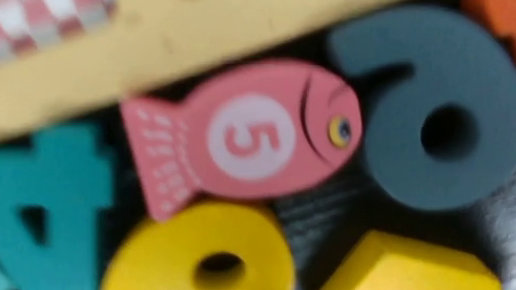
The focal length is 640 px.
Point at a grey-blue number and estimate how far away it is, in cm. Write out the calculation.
Position in the image: (432, 106)
Opposite edges: (405, 5), (466, 205)
Size in pixels = sqrt((466 - 405)^2 + (205 - 5)^2) = 209 px
Actual size ≈ 3.7 cm
Distance from the camera = focal length * actual size / size in pixels = 640 * 3.7 / 209 = 11.3 cm
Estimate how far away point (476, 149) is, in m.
0.112
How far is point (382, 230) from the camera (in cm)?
13.1
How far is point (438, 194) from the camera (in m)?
0.115
